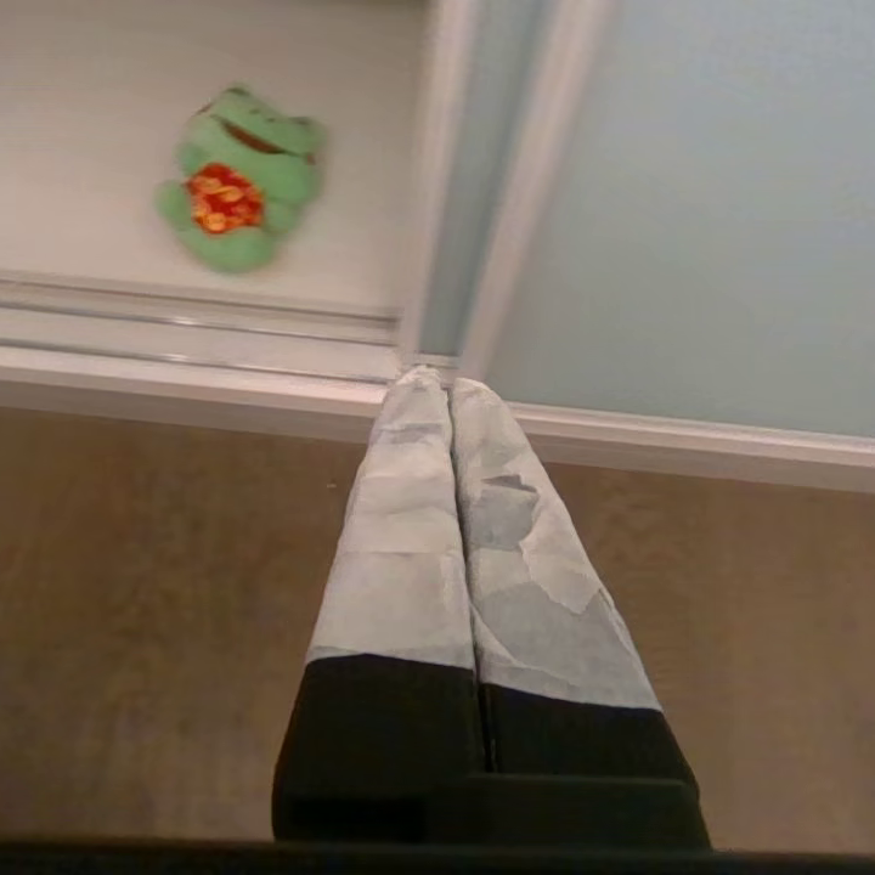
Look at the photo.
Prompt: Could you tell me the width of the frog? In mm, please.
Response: 128

